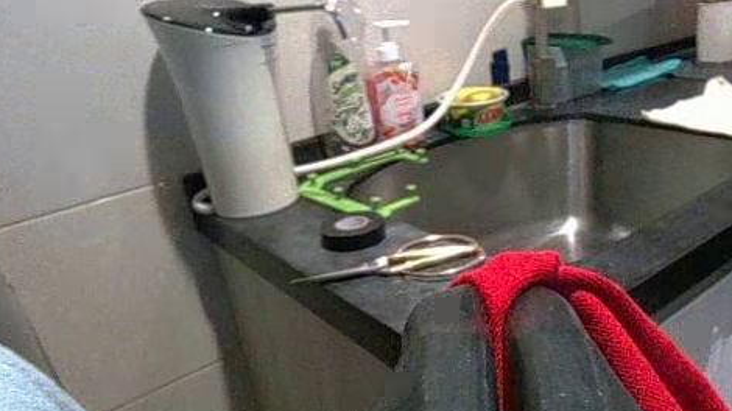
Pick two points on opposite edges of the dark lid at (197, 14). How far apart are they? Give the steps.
Physical size ≈ 14.3 cm
Endpoints: (142, 11), (274, 20)
Size in the image = √((274 − 142)² + (20 − 11)²) = 132 px
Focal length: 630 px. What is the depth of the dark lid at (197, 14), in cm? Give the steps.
Depth = focal length × physical size / size in the image = 630 × 14.3 / 132 = 68.2 cm
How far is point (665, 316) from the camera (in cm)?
60.3
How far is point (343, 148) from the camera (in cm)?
90.9
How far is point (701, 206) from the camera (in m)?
0.660
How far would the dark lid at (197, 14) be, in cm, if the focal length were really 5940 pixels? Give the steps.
Depth = focal length × physical size / size in the image = 5940 × 14.3 / 132 = 643.5 cm
